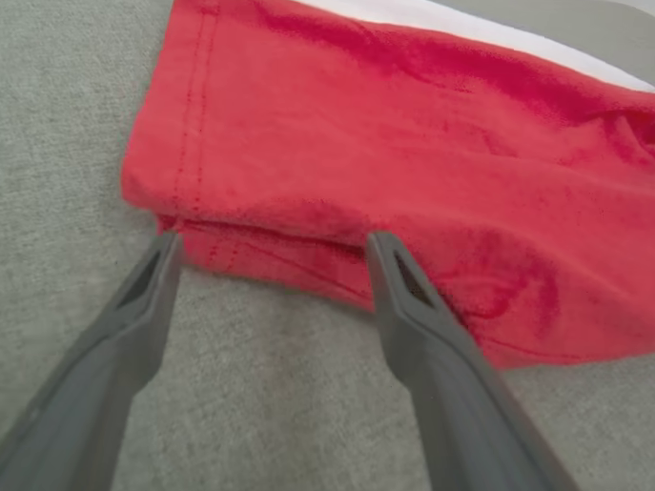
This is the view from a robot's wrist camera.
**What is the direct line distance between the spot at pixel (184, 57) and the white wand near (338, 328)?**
I don't see any white wand in this image.

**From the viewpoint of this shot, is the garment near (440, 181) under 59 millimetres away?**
no

